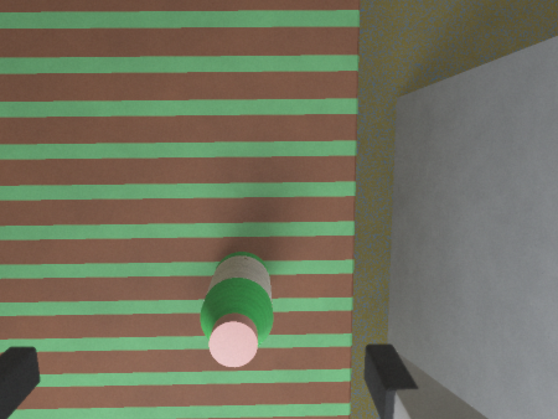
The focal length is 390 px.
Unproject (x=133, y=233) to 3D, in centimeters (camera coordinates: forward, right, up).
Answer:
(35.7, -13.4, -2.2)

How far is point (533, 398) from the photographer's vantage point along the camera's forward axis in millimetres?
578

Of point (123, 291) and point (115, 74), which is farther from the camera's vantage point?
point (123, 291)

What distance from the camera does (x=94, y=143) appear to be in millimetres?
344

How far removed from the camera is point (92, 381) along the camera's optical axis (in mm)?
376

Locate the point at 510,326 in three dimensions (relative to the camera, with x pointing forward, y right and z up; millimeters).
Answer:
(630, 360, -183)

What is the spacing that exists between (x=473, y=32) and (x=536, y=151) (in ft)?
2.279

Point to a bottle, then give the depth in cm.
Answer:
(237, 309), 25.9 cm

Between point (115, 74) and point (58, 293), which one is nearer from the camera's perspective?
point (115, 74)

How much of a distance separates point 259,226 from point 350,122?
123 mm

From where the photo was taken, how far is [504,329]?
0.646 meters

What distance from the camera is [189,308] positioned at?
0.370 meters

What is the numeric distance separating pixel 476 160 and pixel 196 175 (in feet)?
1.854

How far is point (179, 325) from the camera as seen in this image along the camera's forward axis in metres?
0.372

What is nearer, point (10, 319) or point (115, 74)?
point (115, 74)

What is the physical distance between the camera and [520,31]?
111.3 cm

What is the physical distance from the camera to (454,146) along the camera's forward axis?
0.799 m

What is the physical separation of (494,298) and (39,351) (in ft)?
2.167
